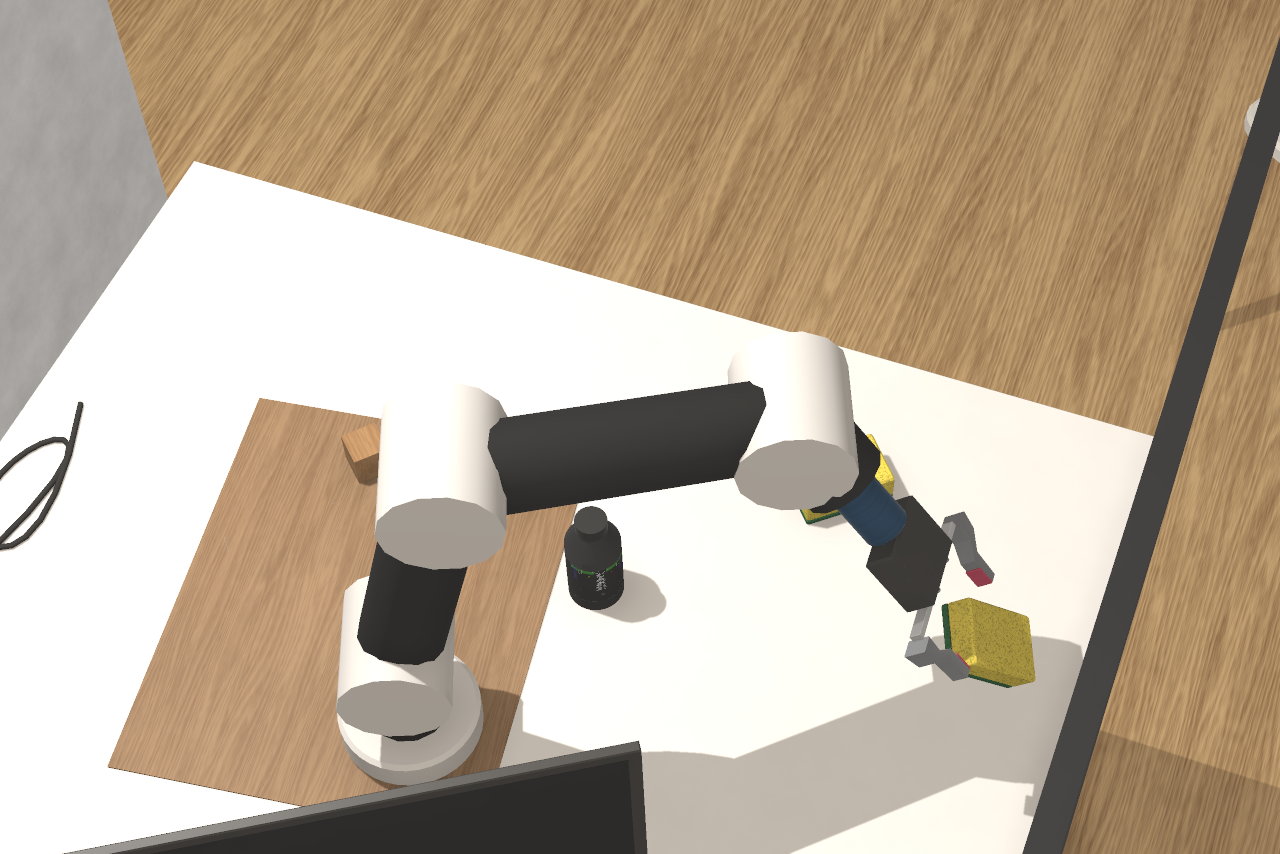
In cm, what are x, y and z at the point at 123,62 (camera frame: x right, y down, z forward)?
(-54.6, -38.6, 228.9)

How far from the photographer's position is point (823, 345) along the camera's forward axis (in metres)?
1.720

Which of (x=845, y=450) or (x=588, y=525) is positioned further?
(x=588, y=525)

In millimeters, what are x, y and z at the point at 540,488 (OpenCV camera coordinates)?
(-75, 46, 1629)

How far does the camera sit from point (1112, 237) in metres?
3.409

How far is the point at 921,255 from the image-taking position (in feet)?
11.148

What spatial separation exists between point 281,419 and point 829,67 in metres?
1.744

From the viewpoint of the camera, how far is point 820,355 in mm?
1712

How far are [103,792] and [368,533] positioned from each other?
34.5cm

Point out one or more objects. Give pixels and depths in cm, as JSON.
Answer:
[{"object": "bottle", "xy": [594, 560], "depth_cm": 195.2}, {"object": "block", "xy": [363, 451], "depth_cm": 208.6}]

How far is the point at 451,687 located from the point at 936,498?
1.749ft

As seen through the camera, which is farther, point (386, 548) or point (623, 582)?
point (623, 582)

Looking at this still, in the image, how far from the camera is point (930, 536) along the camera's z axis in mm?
1800

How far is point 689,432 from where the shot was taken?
1.661 meters

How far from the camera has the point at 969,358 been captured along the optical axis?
3.275 meters

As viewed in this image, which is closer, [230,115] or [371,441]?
[371,441]

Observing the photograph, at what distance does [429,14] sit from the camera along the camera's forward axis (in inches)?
147.67

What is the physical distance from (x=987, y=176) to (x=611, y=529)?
171.5 centimetres
